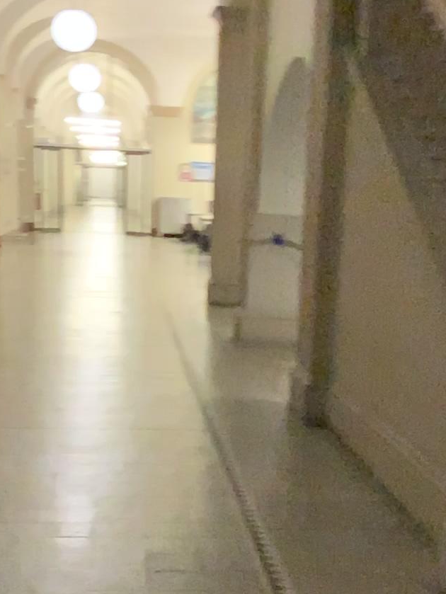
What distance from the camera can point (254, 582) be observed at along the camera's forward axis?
12.5ft

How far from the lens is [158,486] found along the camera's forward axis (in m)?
4.90

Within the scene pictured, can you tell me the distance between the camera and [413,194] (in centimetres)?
494

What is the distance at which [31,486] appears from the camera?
483 centimetres

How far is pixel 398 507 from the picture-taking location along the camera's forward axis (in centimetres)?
480

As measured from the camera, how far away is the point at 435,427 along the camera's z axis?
160 inches
